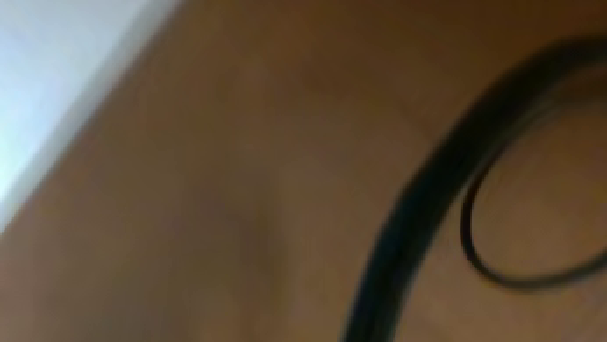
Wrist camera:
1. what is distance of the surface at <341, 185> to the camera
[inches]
The camera is 14.5 inches from the surface at <341, 185>.
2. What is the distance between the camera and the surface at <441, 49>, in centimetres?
I'd say 36.1 centimetres.
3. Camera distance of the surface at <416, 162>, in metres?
Depth: 0.347 metres.
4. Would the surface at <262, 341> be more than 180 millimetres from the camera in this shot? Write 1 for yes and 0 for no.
1
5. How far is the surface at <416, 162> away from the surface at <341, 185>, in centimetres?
5.2 centimetres
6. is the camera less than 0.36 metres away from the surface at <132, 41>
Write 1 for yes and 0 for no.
0
